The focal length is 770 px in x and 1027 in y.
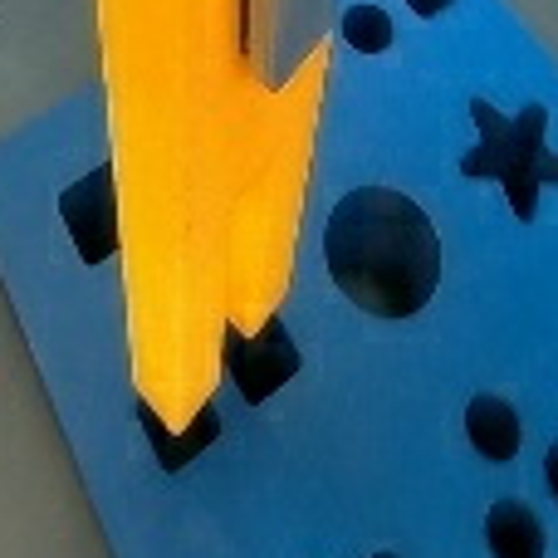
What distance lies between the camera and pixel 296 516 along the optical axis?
25.0cm

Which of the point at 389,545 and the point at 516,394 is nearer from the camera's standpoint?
the point at 389,545

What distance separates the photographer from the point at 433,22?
331mm

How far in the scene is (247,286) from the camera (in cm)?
22.3

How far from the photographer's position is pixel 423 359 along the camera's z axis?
27.3 cm

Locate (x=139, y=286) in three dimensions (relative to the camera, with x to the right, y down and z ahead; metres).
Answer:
(-0.034, 0.001, 0.187)

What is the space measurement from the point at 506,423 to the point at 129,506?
0.128m

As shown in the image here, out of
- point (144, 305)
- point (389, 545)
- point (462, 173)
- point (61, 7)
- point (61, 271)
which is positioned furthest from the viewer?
point (61, 7)

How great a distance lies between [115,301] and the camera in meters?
0.270

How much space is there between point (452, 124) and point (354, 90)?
4.0cm

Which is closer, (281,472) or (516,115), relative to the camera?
(281,472)

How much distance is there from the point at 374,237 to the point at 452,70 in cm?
6.2

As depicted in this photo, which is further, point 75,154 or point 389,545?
point 75,154

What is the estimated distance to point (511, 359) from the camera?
0.908ft

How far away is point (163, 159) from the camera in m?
0.151

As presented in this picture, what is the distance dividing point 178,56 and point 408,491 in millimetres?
159

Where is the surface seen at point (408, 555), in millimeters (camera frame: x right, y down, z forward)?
(39, 63, 249)

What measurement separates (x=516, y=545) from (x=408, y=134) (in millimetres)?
117

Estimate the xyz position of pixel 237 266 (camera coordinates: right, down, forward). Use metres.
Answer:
(-0.012, -0.003, 0.218)

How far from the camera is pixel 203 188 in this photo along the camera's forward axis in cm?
16.2

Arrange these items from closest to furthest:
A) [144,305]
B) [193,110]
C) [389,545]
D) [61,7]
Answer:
1. [193,110]
2. [144,305]
3. [389,545]
4. [61,7]

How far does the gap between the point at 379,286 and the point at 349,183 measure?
0.161ft

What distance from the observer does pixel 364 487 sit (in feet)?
0.838
